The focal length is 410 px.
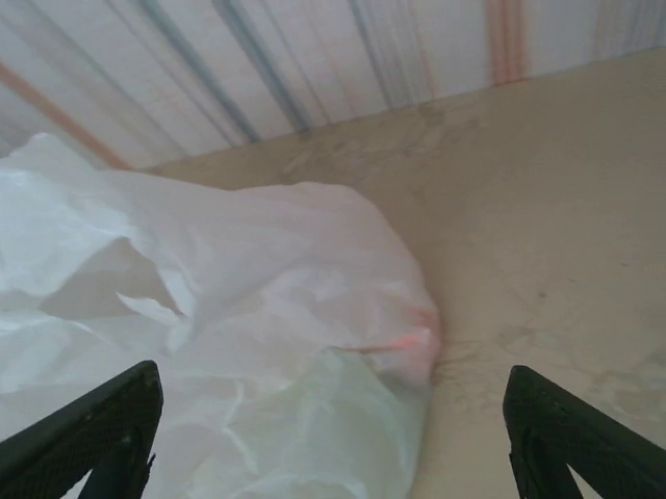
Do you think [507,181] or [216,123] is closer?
[507,181]

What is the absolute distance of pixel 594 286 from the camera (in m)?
0.343

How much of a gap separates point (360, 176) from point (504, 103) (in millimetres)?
182

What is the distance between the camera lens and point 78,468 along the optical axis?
0.065 meters

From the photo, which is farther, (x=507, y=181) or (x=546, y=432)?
(x=507, y=181)

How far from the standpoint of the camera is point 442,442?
33.7cm

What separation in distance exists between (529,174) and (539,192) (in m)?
0.025

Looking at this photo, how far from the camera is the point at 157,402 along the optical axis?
0.090 m

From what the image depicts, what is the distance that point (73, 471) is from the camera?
0.210 ft

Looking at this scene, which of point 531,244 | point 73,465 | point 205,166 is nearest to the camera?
point 73,465

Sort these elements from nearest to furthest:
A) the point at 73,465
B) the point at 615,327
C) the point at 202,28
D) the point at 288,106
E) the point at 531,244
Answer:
the point at 73,465, the point at 615,327, the point at 531,244, the point at 202,28, the point at 288,106

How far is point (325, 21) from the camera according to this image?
0.429 m

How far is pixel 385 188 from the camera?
477mm

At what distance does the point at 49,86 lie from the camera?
1.815ft

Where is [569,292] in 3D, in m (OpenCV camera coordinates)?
(0.205, 0.039, 0.348)

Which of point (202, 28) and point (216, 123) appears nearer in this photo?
point (202, 28)

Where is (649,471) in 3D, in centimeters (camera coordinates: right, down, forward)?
(4.7, 3.3, 6.0)

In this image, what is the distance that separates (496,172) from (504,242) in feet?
0.275

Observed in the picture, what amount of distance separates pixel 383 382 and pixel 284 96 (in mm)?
380

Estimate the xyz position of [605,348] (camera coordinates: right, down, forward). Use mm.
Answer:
(216, 80, 320)

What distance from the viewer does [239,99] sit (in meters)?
0.540

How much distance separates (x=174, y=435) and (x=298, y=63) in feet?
1.328
